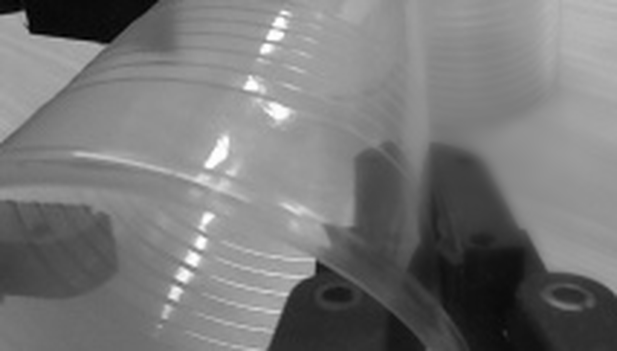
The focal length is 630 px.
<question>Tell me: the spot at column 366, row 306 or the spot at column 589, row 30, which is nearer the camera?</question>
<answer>the spot at column 366, row 306</answer>
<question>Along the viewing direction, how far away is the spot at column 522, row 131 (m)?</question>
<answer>~0.241 metres</answer>
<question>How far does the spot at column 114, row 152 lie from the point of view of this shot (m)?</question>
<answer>~0.073 metres</answer>
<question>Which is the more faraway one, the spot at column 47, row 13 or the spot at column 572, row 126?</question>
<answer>the spot at column 572, row 126</answer>
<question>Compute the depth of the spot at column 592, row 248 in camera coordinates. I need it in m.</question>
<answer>~0.197 metres</answer>
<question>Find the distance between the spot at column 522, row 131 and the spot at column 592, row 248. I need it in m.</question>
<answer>~0.060 metres</answer>
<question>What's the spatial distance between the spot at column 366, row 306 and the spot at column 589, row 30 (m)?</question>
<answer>~0.251 metres</answer>
